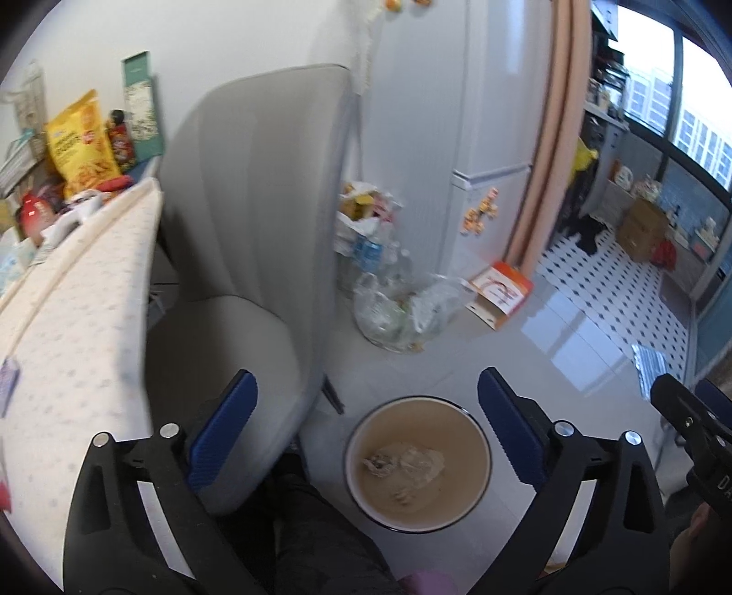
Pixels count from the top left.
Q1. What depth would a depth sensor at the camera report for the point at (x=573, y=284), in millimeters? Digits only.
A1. 1245

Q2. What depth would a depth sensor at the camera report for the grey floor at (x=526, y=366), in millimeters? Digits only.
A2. 935

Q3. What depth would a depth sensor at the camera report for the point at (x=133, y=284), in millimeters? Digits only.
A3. 221

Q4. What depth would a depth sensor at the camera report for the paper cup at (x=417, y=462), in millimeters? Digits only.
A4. 563

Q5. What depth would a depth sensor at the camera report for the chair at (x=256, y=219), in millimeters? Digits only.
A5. 453

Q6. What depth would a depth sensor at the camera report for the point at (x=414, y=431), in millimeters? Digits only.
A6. 555

